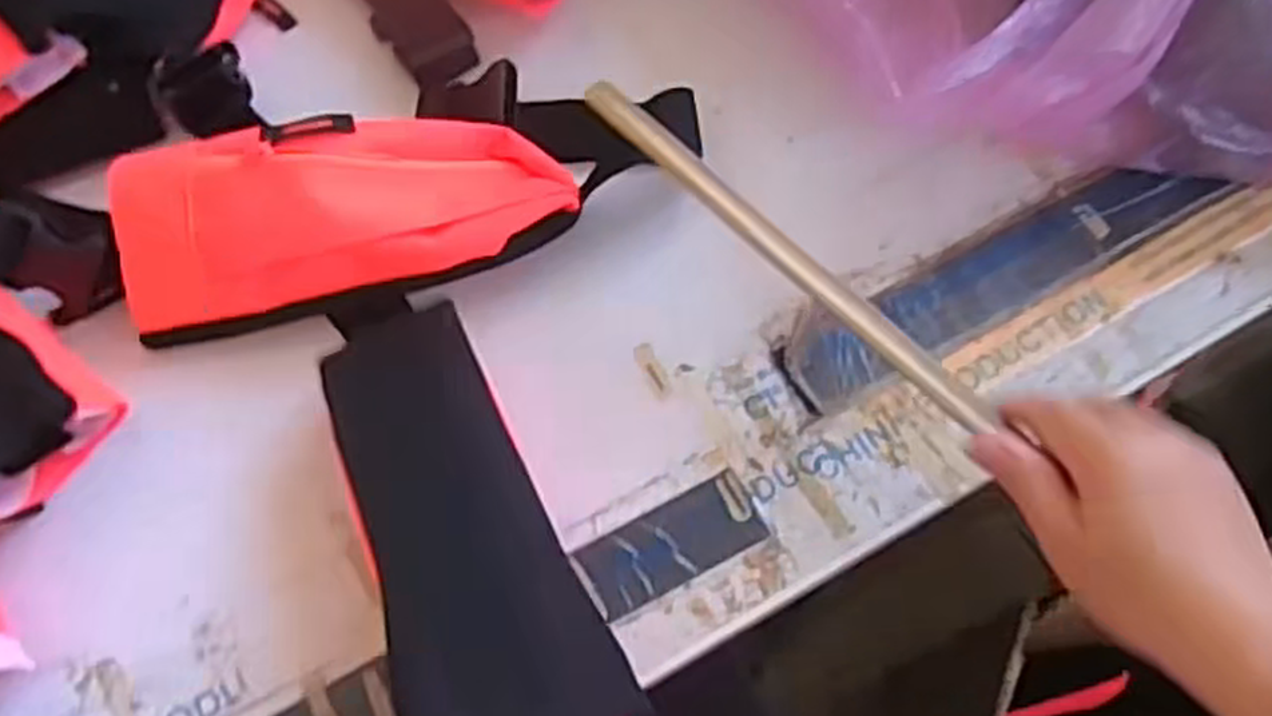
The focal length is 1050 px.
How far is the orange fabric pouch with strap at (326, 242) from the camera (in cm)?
53.9
